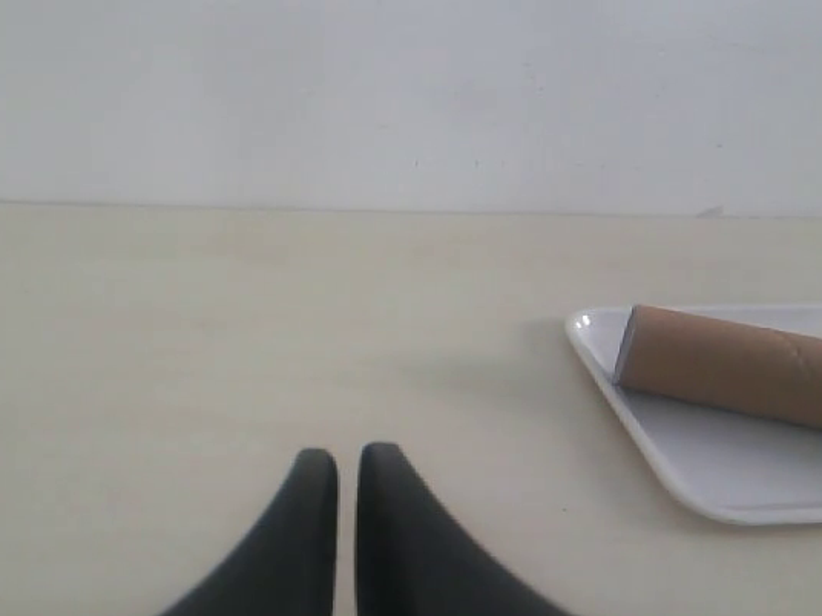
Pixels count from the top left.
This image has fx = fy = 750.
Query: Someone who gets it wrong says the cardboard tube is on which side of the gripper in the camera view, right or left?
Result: left
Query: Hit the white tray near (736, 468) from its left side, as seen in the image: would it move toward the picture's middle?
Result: no
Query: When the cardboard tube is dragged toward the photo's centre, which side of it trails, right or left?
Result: right
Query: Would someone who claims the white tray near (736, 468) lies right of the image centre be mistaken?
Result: no
